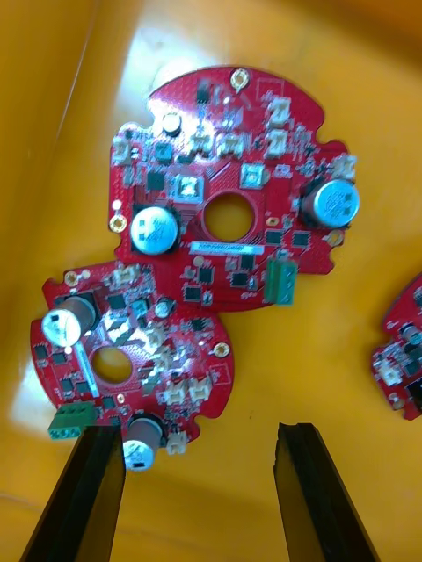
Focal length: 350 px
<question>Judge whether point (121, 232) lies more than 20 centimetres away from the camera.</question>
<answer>nope</answer>
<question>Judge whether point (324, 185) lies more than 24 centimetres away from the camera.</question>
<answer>nope</answer>
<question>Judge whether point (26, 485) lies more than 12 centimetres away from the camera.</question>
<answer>yep</answer>
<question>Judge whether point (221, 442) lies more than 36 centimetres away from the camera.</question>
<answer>nope</answer>
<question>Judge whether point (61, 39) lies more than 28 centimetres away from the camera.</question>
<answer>nope</answer>
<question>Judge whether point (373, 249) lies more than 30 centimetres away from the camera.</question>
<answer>nope</answer>
